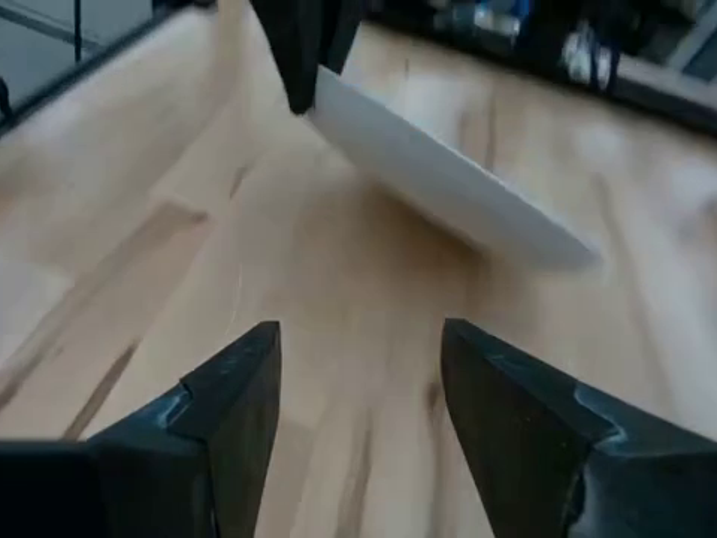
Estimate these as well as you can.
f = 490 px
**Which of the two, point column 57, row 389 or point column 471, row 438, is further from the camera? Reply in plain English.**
Point column 57, row 389, it's more distant.

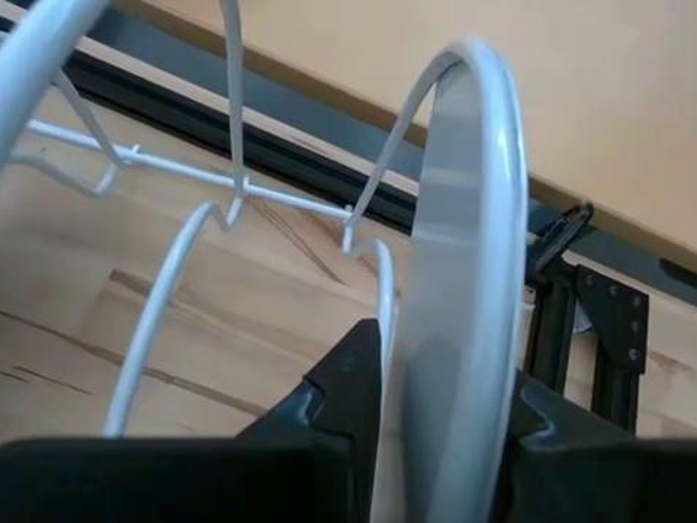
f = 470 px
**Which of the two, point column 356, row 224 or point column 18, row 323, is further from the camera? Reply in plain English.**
Point column 356, row 224, it's more distant.

